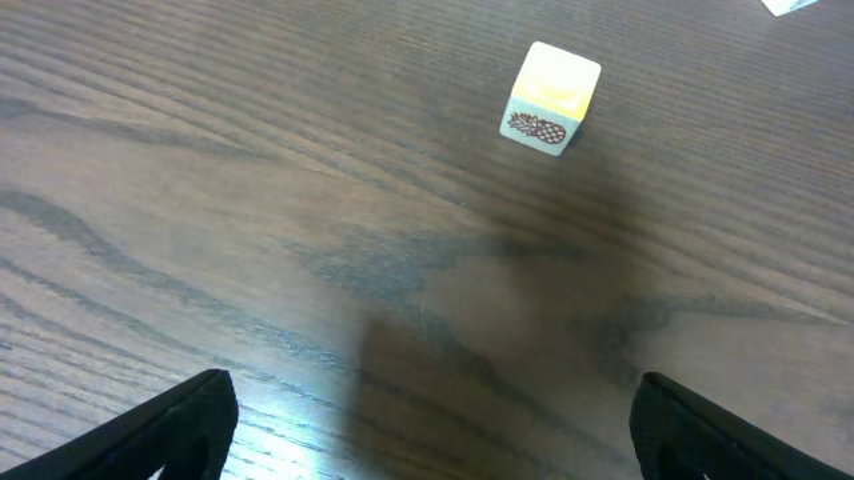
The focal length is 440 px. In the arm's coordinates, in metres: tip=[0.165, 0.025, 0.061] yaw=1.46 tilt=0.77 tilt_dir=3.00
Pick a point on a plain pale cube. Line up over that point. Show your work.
Plain pale cube: pixel (558, 75)
Going straight down, the gripper lands at: (420, 388)
Gap right in the picture ~ 0.052 m
Gap up in the picture ~ 0.118 m
Picture right, in the arm's axes = (cos(yaw), sin(yaw)) = (cos(1.46), sin(1.46)) = (0.111, 0.994)
Picture up, in the arm's axes = (-sin(yaw), cos(yaw)) = (-0.994, 0.111)
Move = gap right * picture right + gap up * picture up = 0.052 * (0.111, 0.994) + 0.118 * (-0.994, 0.111) = (-0.112, 0.065) m
Goal = tip + move = (0.165, 0.025) + (-0.112, 0.065) = (0.053, 0.090) m
Length of the move = sqrt((-0.112)**2 + 0.065**2) = 0.129 m
Lined up to begin with (within 0.02 m)? 0.129 >= 0.02, so no
